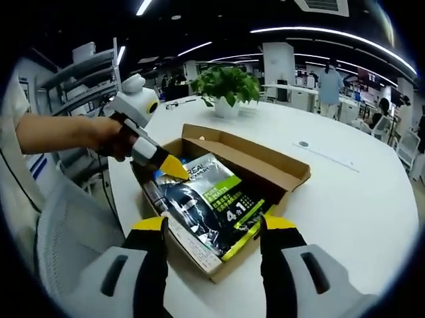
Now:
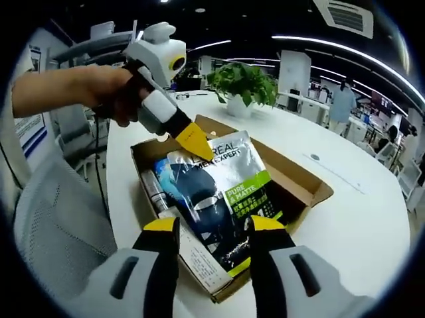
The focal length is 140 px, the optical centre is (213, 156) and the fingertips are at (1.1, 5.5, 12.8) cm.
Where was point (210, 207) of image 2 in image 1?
[193, 207]
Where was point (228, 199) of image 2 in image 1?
[206, 199]
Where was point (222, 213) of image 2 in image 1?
[204, 210]
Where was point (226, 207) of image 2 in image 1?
[206, 205]
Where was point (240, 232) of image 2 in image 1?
[224, 223]
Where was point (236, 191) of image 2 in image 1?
[211, 193]
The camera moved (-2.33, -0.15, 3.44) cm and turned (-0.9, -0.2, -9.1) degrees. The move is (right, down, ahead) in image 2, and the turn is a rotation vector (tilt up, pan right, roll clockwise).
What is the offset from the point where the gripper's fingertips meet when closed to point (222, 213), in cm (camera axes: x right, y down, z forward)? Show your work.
Same point in image 1: (204, 210)
Lens distortion: too large to triangulate
Depth by eye ≈ 14.1 cm
Right of the camera ≈ 1.0 cm
Down from the camera ≈ 6.1 cm
Offset = (right, down, depth) − fingertips = (1.0, 6.1, 14.1) − (1.1, 5.5, 12.8) = (-0.1, 0.6, 1.3) cm
Between the fingers? maybe
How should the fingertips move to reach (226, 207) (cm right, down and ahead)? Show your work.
Same point in image 1: (206, 205)
Lens distortion: too large to triangulate
Depth by eye ≈ 14.5 cm
Right of the camera ≈ 1.5 cm
Down from the camera ≈ 5.5 cm
Offset = (right, down, depth) − fingertips = (1.5, 5.5, 14.5) − (1.1, 5.5, 12.8) = (0.4, 0.0, 1.7) cm
Between the fingers? no
